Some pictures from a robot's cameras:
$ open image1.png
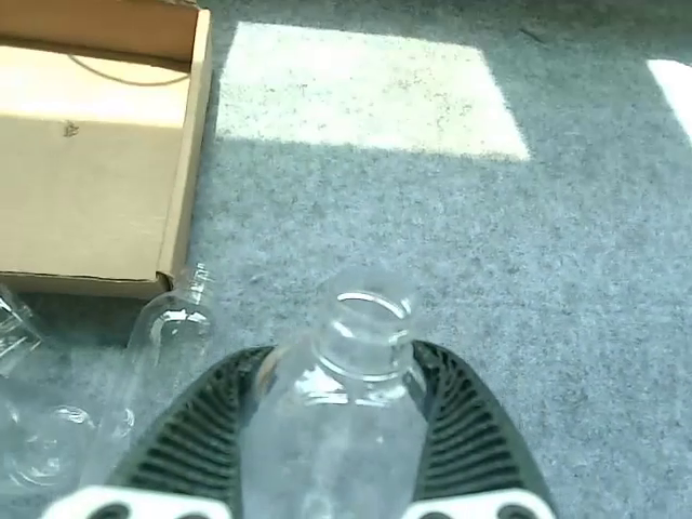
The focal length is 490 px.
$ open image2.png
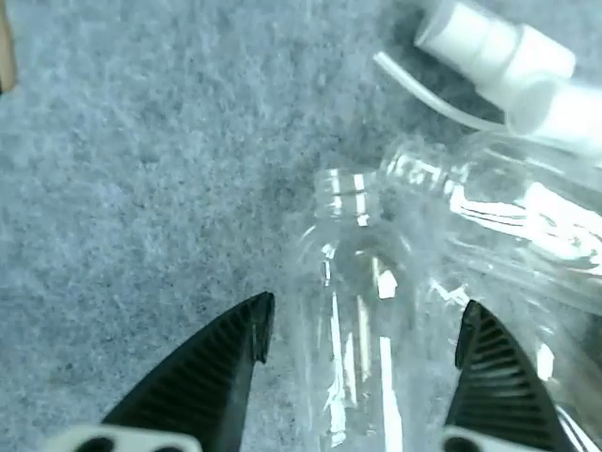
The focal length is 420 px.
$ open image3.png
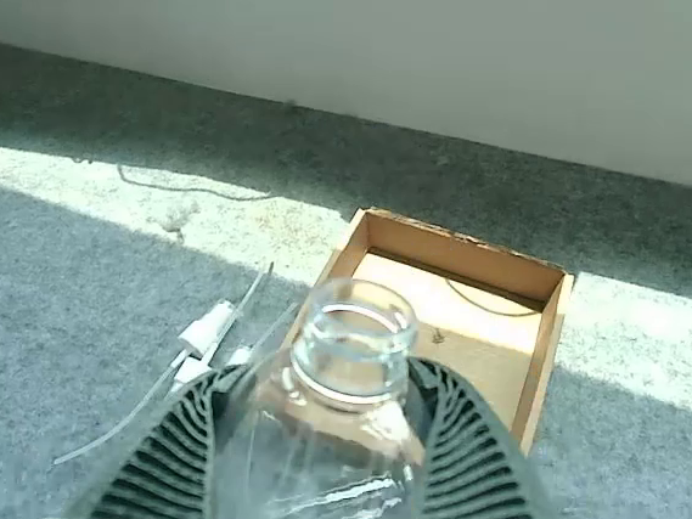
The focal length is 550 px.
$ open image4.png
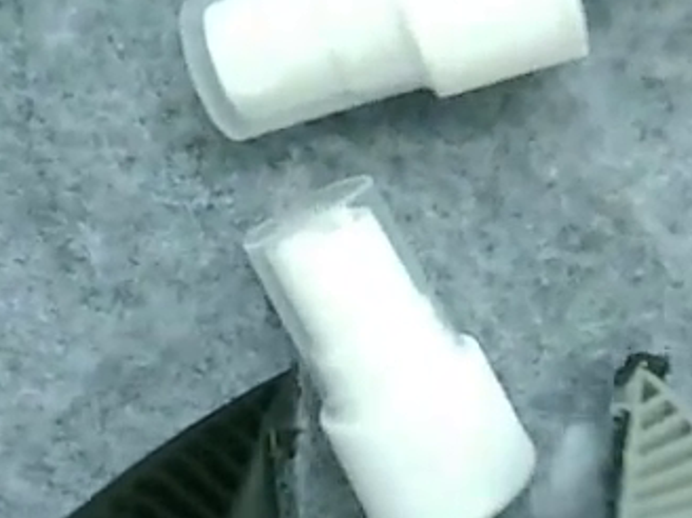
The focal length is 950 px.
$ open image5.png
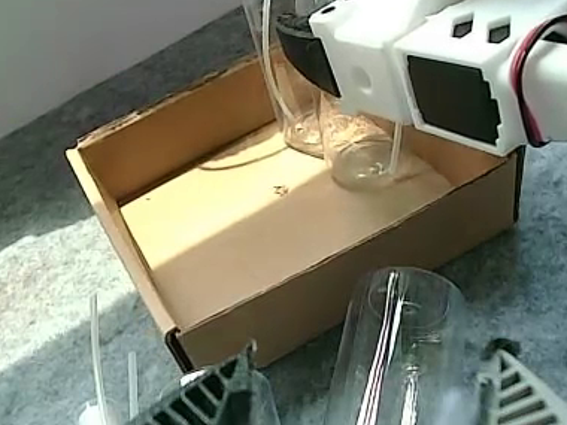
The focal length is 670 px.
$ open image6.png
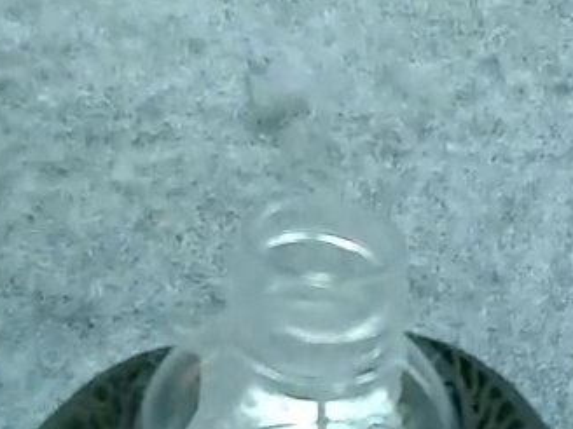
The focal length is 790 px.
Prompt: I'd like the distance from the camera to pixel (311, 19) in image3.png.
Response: 17.9 inches.

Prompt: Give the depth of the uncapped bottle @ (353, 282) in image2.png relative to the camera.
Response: 5.8 inches.

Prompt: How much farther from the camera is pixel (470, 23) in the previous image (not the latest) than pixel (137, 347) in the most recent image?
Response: 1.5 inches.

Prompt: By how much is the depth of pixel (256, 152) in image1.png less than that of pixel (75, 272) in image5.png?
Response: 2.0 inches.

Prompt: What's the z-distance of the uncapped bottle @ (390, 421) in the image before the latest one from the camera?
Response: 9.1 inches.

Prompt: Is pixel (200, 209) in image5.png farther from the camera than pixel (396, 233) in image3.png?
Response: No.

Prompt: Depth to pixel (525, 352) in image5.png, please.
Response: 9.4 inches.

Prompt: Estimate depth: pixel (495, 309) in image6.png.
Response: 7.7 inches.

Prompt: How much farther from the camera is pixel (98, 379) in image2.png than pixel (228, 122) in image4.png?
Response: 1.5 inches.

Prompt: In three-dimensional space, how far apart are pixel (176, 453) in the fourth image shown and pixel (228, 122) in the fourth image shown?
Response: 1.6 inches.

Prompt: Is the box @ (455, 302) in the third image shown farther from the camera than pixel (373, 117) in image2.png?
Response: Yes.

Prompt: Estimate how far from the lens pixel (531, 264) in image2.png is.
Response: 6.0 inches.

